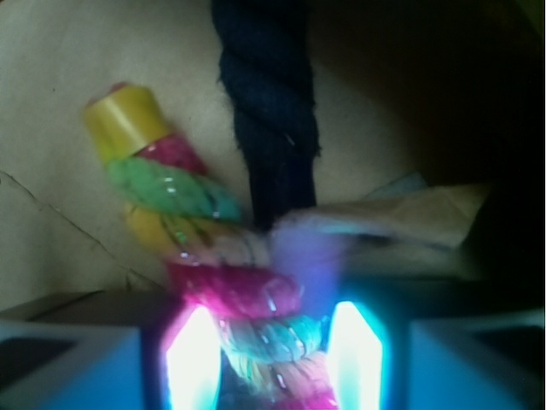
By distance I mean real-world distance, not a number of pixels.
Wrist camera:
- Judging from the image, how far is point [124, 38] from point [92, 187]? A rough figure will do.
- 3 cm
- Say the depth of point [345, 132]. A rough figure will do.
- 6 cm
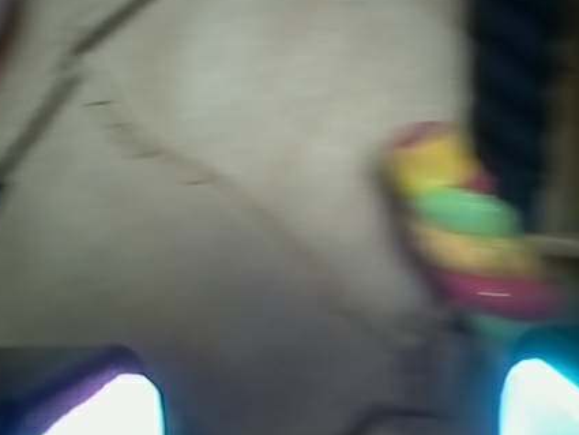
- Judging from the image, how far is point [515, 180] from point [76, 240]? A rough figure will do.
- 10 cm
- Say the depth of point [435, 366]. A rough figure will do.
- 10 cm
